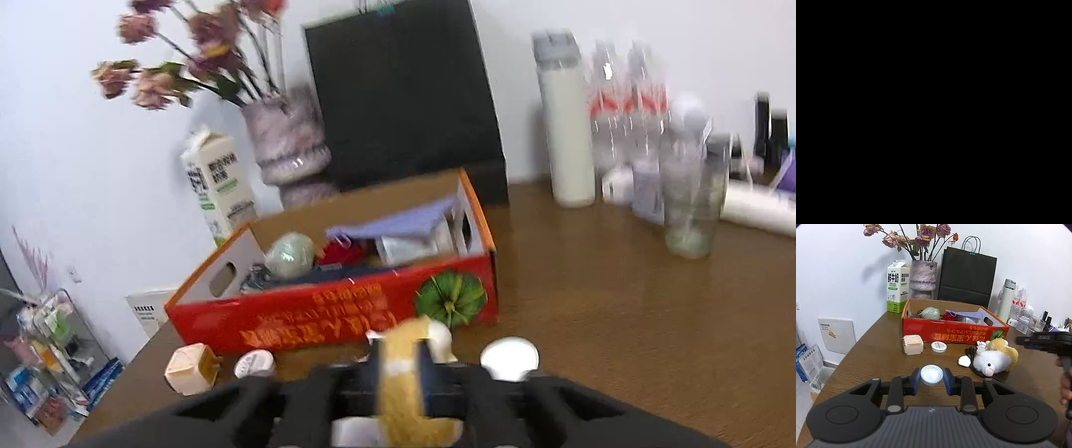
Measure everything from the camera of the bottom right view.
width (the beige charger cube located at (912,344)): 0.047m
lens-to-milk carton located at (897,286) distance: 0.471m
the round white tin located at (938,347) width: 0.042m
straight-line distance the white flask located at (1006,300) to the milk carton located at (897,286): 0.502m
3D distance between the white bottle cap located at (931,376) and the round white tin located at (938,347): 0.194m
